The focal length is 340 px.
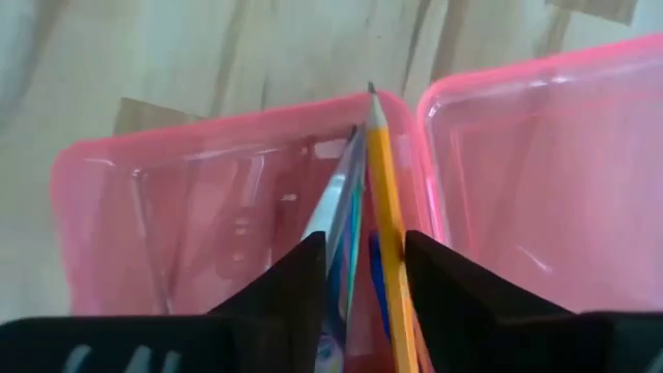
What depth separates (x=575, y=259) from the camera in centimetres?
15.8

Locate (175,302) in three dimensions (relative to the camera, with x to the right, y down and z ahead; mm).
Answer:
(-73, 51, 149)

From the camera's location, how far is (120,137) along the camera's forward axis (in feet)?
0.482

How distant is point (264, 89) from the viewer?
149 millimetres

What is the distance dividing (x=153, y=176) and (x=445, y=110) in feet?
0.443

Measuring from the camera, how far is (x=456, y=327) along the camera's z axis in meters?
0.070

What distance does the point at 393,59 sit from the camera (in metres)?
0.152

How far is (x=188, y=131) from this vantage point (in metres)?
0.148

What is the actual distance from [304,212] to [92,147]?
98 mm

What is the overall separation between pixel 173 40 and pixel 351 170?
10.2cm

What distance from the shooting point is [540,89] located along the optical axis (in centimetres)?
15.5

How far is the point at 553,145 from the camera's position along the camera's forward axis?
0.512 feet

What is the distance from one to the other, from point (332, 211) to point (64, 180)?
0.406ft

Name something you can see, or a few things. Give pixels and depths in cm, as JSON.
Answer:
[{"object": "orange pencil", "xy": [385, 218], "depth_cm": 10.5}, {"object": "pale blue pen", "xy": [340, 212], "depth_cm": 11.4}]

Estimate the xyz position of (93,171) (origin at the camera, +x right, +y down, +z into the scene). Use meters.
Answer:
(-0.108, -0.007, 0.147)
